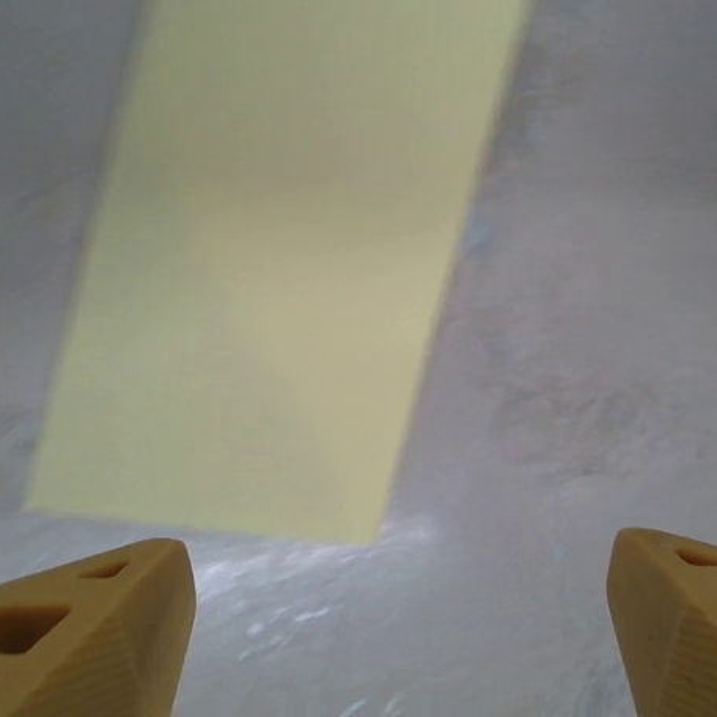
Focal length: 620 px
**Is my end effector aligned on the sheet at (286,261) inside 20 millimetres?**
No

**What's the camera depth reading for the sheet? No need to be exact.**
175 millimetres

